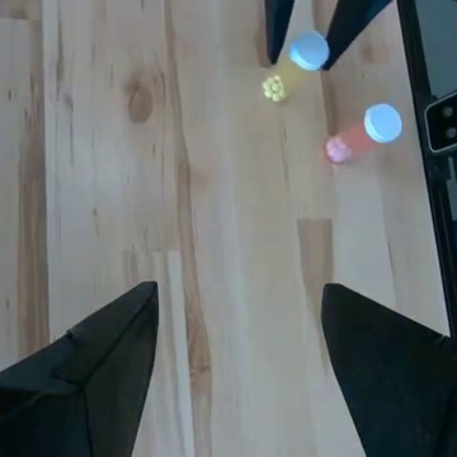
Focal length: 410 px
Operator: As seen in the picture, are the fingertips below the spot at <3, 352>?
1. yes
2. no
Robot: 2
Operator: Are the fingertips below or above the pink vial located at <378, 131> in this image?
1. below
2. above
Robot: 1
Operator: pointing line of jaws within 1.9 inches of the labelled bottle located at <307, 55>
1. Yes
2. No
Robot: 2
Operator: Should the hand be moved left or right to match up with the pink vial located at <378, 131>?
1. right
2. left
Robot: 1
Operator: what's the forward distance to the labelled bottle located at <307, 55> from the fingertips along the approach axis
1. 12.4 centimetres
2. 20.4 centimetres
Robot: 2
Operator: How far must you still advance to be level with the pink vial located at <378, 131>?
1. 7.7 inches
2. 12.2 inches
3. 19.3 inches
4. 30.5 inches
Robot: 1
